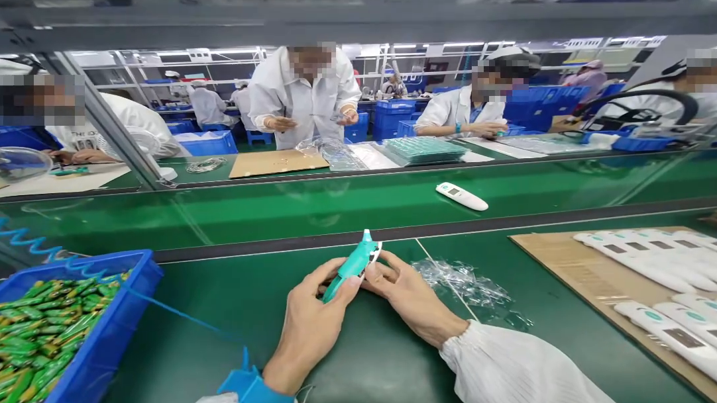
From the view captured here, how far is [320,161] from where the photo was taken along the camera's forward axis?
2.491 ft

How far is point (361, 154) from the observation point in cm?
93.2

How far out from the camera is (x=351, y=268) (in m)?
0.30

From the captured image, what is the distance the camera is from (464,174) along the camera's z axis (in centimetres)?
133.1

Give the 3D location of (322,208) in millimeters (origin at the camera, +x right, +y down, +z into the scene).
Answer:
(-221, 54, 1245)

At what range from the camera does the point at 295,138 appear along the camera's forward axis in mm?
1007

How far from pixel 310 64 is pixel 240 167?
1.840ft

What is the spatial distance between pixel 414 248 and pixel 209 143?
6.587 ft

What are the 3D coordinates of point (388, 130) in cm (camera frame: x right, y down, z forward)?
(42.6, -137.0, 298.6)

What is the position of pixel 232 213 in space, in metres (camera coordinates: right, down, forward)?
(-0.705, 0.090, 1.067)

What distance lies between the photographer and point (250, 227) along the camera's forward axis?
112.4 cm

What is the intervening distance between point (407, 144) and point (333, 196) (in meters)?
0.63

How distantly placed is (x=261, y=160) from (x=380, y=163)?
0.49 m

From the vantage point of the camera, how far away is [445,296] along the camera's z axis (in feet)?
1.14

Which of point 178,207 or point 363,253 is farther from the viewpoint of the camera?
point 178,207

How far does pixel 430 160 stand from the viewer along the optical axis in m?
0.76

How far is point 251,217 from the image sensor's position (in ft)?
3.67

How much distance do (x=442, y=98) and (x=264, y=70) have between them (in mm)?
902

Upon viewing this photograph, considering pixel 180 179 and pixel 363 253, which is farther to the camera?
pixel 180 179

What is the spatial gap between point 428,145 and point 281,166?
1.916 feet
